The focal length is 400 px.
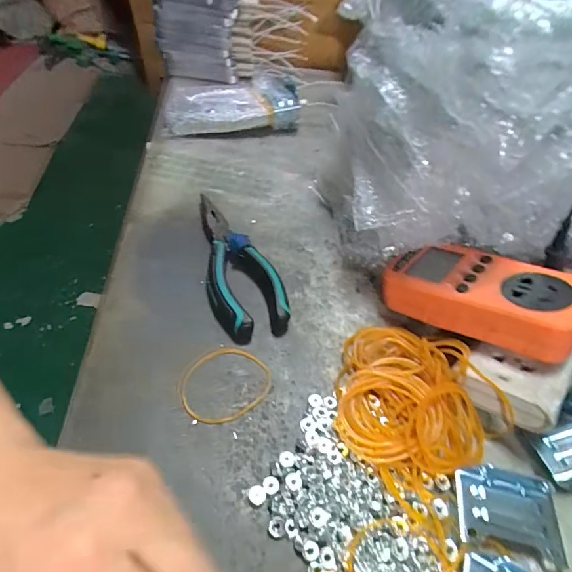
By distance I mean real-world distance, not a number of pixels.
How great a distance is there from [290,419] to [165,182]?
0.271 meters

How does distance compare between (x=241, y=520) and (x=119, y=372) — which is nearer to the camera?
(x=241, y=520)

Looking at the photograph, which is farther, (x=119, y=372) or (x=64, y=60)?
(x=64, y=60)

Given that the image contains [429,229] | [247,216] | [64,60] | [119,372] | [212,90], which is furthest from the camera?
[64,60]

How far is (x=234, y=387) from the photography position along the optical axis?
0.264 m

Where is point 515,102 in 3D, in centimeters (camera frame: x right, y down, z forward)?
(13.2, -10.6, 23.1)

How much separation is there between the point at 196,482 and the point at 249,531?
3.8cm

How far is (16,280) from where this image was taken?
129.4 cm

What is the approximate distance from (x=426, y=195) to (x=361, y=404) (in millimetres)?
151

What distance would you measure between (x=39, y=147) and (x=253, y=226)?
182.2 cm

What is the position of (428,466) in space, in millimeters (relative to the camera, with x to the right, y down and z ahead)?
(83, 105, 233)

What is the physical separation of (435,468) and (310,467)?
7.5cm

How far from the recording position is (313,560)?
0.664 ft

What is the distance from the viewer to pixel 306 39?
22.83 inches

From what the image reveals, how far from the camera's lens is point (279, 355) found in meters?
0.283

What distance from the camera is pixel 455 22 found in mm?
238

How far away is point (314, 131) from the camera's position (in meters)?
0.492

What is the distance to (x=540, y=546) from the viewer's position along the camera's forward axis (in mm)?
215

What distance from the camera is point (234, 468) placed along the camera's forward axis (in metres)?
0.230

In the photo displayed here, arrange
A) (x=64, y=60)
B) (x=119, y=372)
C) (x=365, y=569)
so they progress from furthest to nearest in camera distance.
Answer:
(x=64, y=60) → (x=119, y=372) → (x=365, y=569)

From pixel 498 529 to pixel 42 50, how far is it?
7.975 ft

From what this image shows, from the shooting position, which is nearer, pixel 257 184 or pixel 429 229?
pixel 429 229

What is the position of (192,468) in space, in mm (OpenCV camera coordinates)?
(-53, 103, 226)
